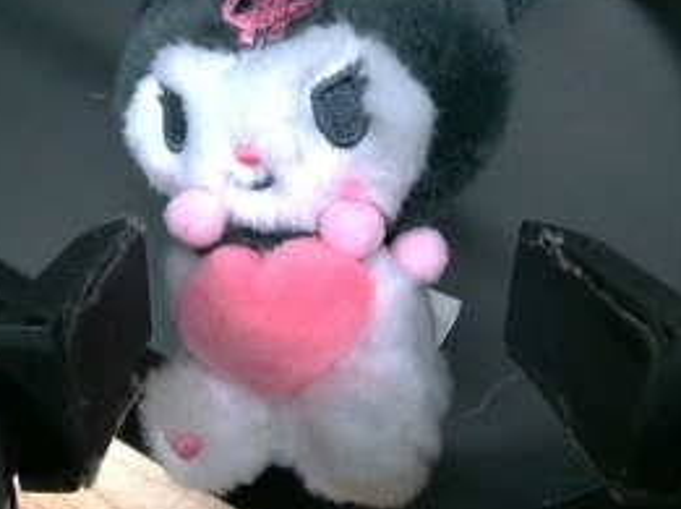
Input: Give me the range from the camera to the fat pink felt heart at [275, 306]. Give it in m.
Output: 0.087 m
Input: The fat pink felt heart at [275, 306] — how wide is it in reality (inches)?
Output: 1.1 in
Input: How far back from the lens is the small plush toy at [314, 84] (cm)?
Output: 8.9 cm
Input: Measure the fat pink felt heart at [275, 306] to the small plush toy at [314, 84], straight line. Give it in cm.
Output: 3.5 cm
